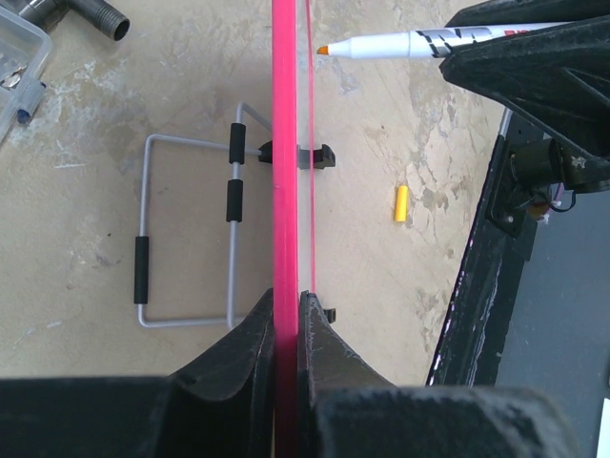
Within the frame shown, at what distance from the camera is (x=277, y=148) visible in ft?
0.35

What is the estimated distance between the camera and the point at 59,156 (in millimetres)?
299

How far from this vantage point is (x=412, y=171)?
1.595 ft

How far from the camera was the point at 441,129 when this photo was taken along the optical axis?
51.9 cm

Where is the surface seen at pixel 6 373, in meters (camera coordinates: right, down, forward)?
(-0.199, 0.096, 0.273)

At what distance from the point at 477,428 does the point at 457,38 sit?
142 mm

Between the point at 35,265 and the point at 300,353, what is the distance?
0.884 feet

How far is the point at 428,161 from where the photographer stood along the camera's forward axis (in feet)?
1.65

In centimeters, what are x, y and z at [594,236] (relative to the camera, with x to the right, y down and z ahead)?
(50.4, 1.2, 69.5)

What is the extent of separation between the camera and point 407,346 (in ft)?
1.51

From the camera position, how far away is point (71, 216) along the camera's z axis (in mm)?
299

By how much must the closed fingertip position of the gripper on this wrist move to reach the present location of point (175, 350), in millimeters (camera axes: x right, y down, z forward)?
(-99, 72, 182)

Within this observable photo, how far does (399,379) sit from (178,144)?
0.34 m

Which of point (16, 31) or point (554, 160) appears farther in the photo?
point (554, 160)

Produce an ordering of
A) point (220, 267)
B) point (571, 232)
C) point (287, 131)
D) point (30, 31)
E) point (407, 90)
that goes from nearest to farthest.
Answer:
1. point (287, 131)
2. point (30, 31)
3. point (220, 267)
4. point (407, 90)
5. point (571, 232)

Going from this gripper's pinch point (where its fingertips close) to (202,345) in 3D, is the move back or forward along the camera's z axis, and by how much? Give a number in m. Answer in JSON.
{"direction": "forward", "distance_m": 0.193}

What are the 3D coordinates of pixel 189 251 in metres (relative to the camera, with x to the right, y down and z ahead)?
(-0.096, 0.019, 0.342)

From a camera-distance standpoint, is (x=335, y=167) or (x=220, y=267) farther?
(x=335, y=167)

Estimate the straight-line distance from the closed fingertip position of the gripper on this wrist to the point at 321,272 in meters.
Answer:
0.26

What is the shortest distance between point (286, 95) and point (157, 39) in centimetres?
29.0

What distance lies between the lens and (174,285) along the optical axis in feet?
1.09

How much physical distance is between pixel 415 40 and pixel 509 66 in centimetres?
3.3

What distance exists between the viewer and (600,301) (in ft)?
2.26

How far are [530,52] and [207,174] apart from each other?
274mm

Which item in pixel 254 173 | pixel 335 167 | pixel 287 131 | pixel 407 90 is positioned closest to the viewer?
pixel 287 131

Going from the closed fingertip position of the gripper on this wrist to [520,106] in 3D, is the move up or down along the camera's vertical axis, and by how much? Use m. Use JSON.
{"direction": "up", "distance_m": 0.073}

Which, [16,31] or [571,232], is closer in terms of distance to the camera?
[16,31]
